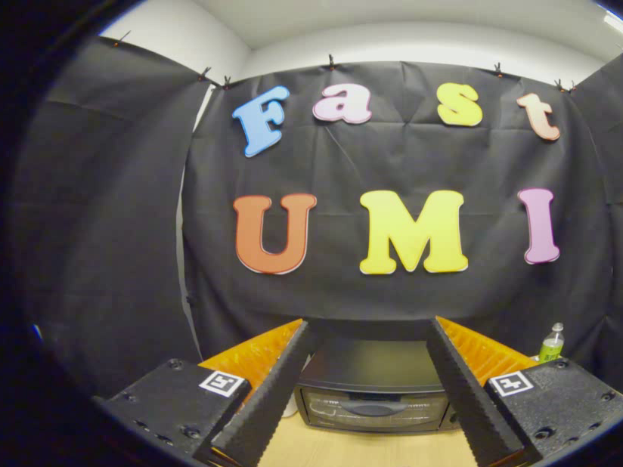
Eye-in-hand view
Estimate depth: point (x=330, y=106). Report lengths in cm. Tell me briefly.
83.4 cm from the camera.

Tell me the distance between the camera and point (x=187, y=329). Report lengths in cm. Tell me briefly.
Close to 84.0 cm.

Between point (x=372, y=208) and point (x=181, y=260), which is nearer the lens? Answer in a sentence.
That's point (x=372, y=208).

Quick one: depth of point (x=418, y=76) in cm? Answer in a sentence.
Its depth is about 75.6 cm.

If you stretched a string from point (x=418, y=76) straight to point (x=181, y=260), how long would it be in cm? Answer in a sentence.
I get 133.6 cm.

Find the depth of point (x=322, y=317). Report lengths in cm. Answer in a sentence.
I'd say 73.5 cm.

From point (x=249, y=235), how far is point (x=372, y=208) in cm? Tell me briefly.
Just about 43.2 cm.

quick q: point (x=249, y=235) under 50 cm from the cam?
no

